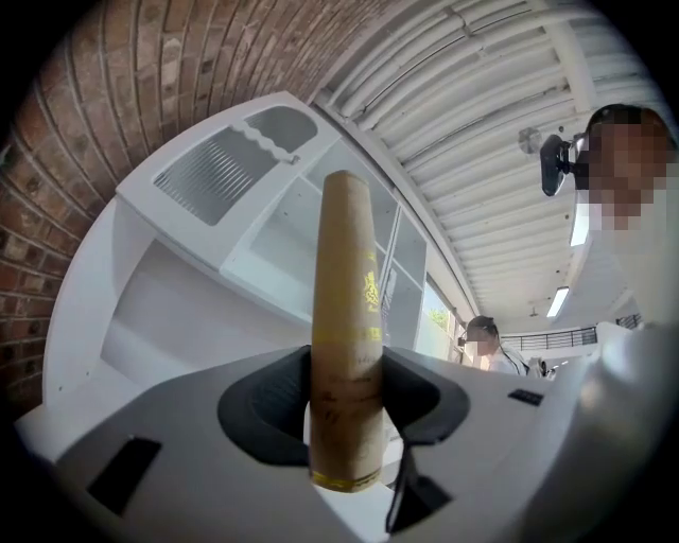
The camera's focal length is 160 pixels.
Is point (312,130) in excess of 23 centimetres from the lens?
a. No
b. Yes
b.
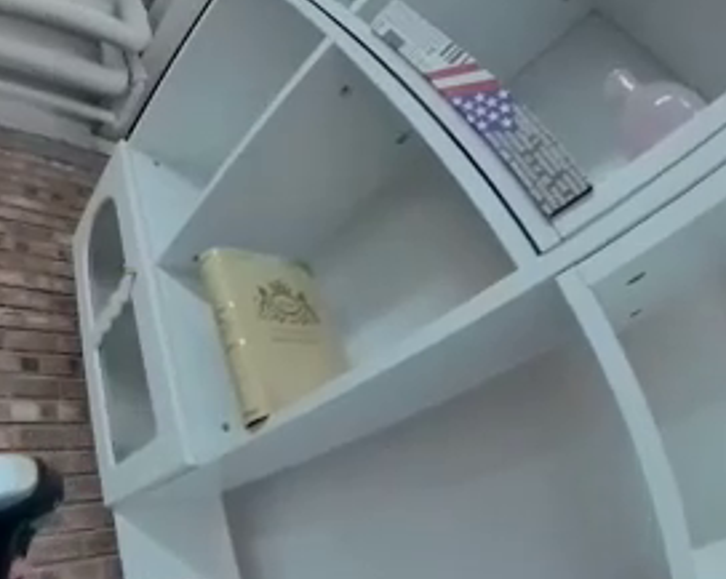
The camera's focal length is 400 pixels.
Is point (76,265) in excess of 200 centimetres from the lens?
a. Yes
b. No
b.
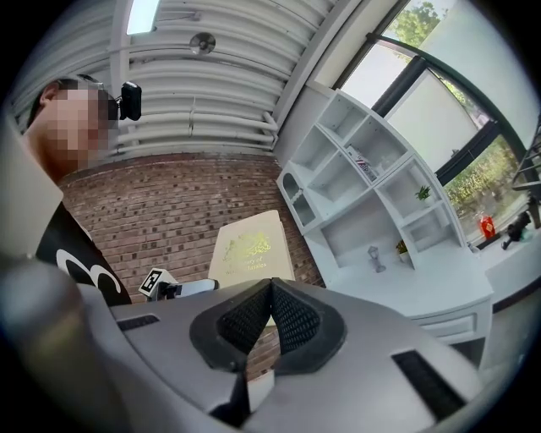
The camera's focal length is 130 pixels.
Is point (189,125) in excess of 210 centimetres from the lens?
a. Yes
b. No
b.
